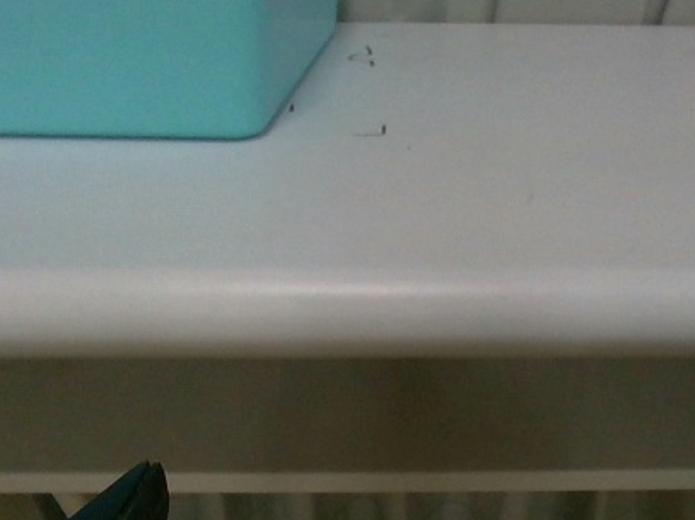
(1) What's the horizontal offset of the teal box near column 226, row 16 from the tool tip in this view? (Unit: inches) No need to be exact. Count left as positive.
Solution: 3
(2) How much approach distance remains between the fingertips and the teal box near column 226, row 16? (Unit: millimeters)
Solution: 226
